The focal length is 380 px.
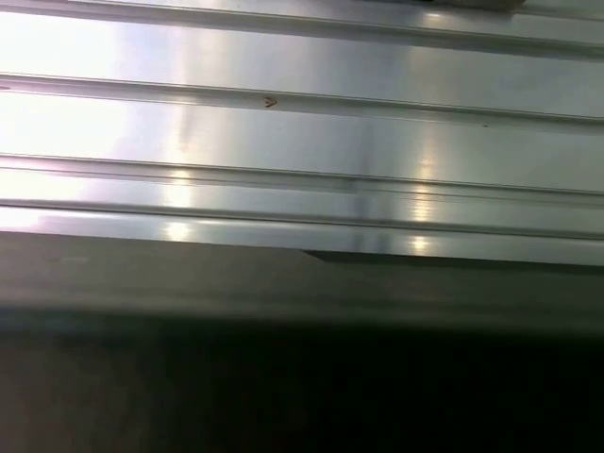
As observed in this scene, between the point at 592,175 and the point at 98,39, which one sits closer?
the point at 98,39

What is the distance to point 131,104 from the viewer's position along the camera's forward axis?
0.625 ft

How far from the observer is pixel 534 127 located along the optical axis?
202mm

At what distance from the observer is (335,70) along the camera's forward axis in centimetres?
19.1

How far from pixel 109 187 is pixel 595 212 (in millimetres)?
270

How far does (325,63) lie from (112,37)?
108 millimetres

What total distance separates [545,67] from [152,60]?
20.5 centimetres

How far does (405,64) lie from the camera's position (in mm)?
193

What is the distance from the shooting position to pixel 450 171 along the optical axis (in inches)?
7.95

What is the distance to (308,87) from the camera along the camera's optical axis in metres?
0.19

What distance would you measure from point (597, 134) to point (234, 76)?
0.20m

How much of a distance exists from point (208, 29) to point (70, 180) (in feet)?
0.35

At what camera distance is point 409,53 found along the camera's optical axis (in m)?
0.19

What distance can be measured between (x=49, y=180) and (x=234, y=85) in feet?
0.36

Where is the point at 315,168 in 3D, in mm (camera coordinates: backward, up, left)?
(-198, 33, -8)

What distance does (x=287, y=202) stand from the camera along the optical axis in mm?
203

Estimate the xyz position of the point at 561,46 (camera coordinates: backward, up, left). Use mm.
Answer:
(-197, 98, -139)

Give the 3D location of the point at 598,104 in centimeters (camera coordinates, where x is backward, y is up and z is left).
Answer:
(-19.7, 6.7, -15.9)

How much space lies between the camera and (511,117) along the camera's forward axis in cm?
19.8
